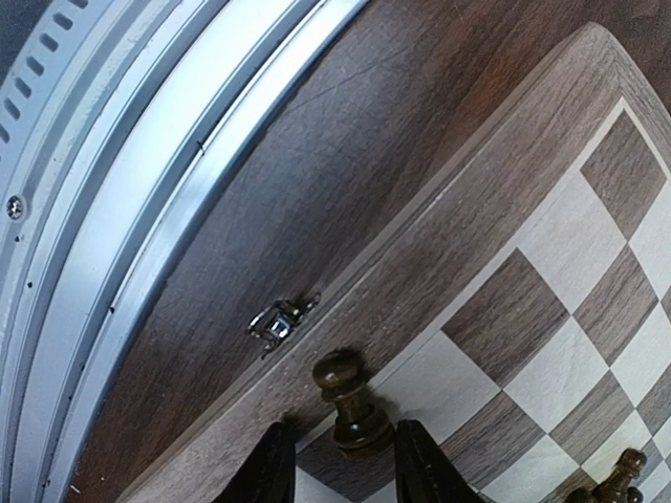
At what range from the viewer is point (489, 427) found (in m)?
0.094

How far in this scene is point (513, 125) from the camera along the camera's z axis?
84mm

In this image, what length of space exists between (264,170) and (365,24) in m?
0.060

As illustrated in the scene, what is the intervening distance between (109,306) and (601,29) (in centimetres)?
20.0

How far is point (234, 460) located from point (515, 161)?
0.121 meters

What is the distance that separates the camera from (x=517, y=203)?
86 millimetres

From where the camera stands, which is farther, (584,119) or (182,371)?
(182,371)

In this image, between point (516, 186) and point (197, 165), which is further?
point (197, 165)

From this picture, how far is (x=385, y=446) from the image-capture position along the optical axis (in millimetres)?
84

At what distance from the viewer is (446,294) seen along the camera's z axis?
0.089 meters

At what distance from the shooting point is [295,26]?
0.103 meters

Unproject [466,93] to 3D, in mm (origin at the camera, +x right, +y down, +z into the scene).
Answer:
(42, -51, 106)

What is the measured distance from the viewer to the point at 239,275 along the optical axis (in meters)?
0.113

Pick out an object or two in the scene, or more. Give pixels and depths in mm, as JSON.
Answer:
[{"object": "table", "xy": [316, 189], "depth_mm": 110}, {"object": "board", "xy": [472, 178], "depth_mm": 85}]

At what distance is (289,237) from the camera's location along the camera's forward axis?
11.2cm

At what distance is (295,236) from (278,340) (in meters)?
0.033

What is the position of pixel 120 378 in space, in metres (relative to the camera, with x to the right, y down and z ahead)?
(-0.090, 0.053, 0.119)
